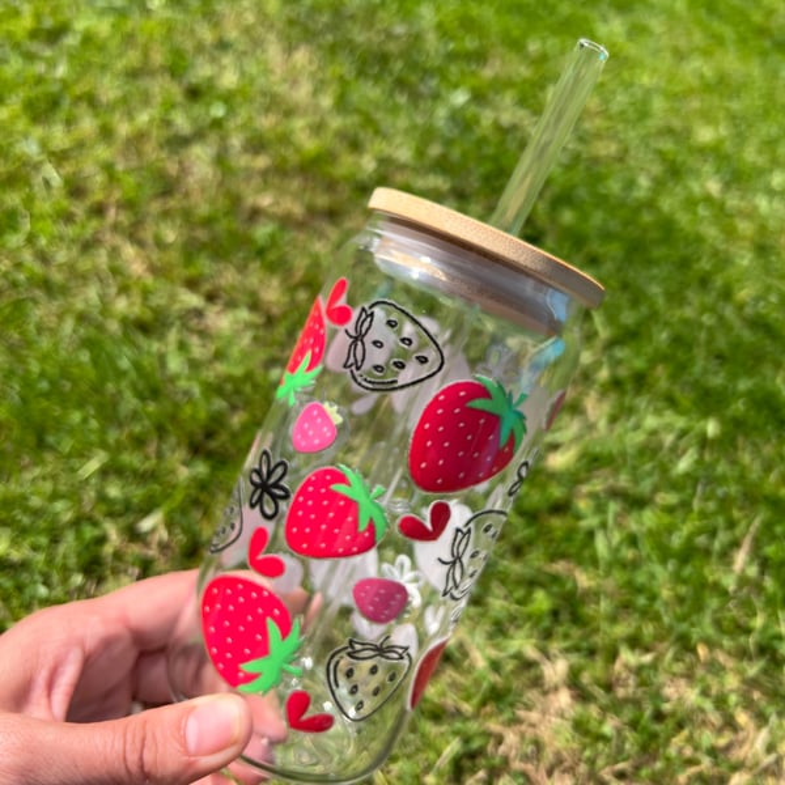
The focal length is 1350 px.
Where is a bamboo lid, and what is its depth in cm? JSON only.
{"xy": [488, 244], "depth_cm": 33.8}
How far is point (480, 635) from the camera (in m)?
0.502
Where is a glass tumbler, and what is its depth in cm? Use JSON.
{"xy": [378, 482], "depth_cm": 37.8}
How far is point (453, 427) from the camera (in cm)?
36.1
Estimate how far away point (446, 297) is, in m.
0.361
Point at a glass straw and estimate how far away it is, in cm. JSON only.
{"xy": [548, 135], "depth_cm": 36.1}
